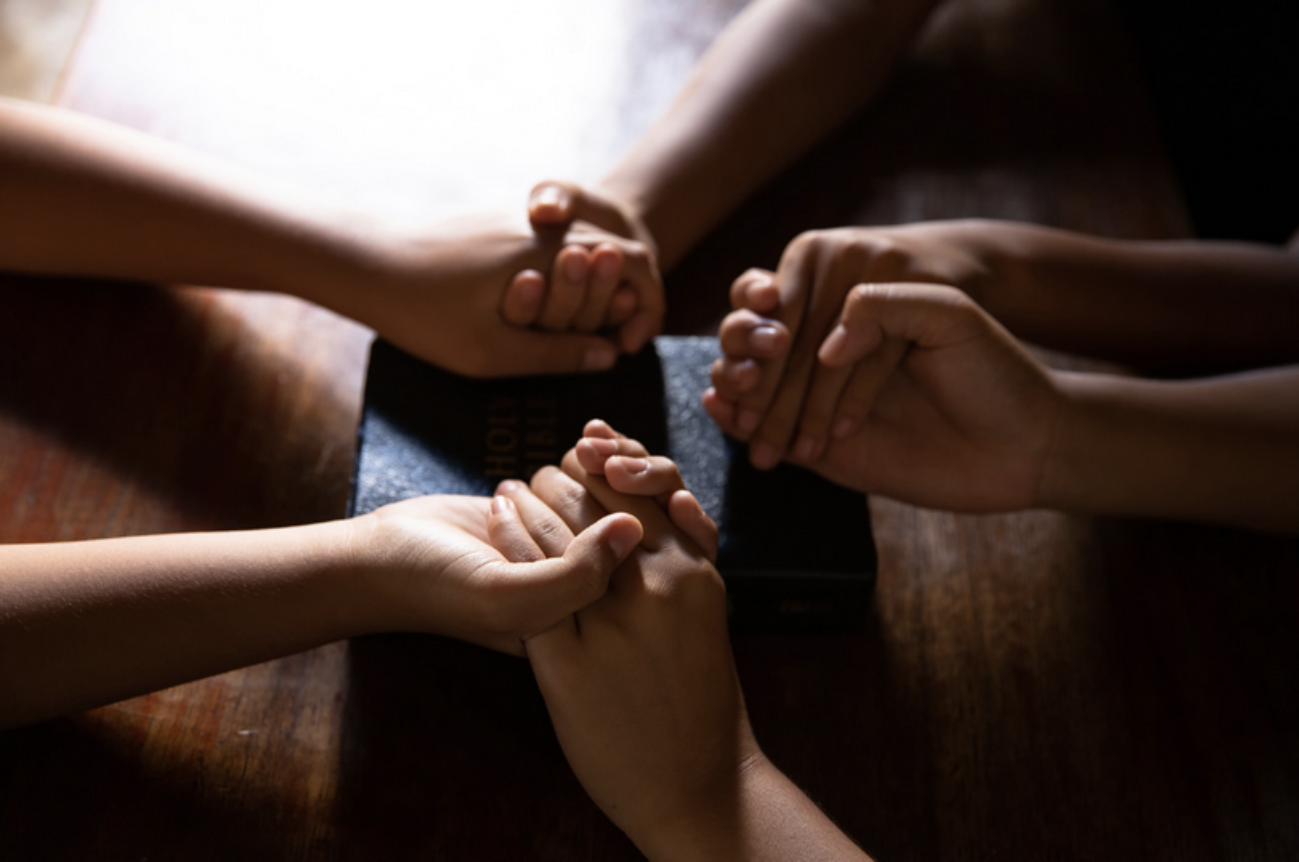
Compute the depth of the surface at (536, 606) in camera coordinates.
1. 24.9 inches
2. 37.7 inches
3. 57.2 inches
4. 16.4 inches
=> 4
Measure the black bible cover near (648, 404) to the surface at (106, 660), straight line.
1. 6.0 inches
2. 8.5 inches
=> 2
What is the depth value of the black bible cover?
1. 19.6 inches
2. 41.1 inches
=> 1
